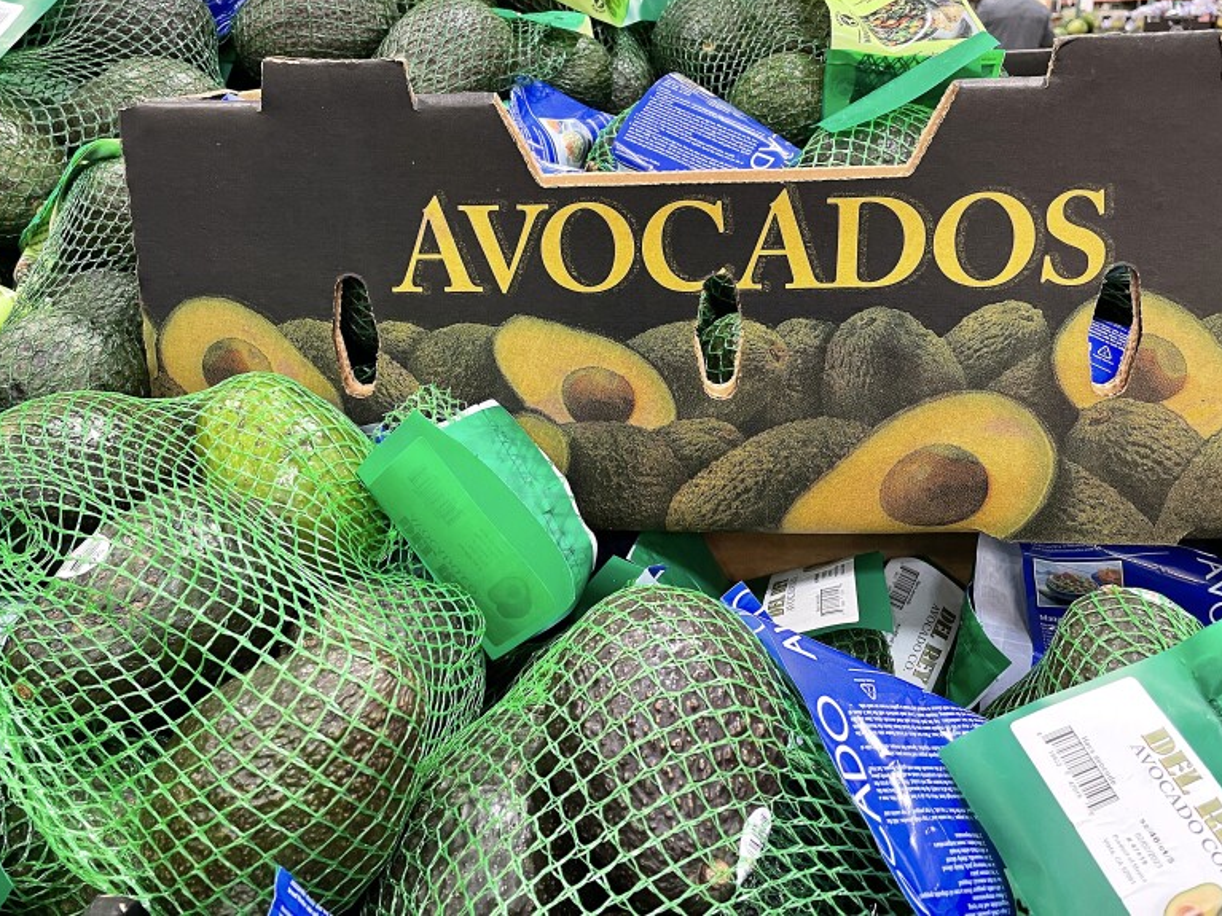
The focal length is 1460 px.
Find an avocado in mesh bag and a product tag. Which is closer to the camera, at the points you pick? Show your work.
Avocado in mesh bag: pixel (314, 13), depth ≈ 73.4 cm
Product tag: pixel (473, 531), depth ≈ 50.7 cm
Comparison: 50.7 < 73.4
Closer: product tag
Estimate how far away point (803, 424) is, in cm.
55.9
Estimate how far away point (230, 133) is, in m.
0.555
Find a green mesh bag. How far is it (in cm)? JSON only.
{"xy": [74, 305], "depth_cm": 61.3}
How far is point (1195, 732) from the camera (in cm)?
42.2
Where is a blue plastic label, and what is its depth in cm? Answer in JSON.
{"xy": [1124, 571], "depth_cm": 58.8}
